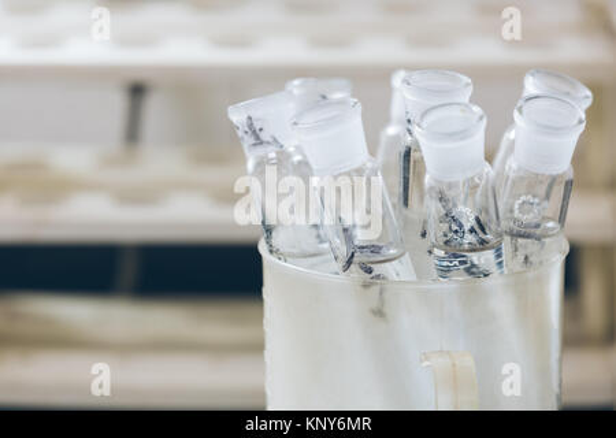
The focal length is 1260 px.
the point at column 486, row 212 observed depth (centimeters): 47.5
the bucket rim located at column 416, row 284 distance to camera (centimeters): 45.4
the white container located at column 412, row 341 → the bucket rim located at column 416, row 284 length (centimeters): 2.3
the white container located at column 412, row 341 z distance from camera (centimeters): 46.2
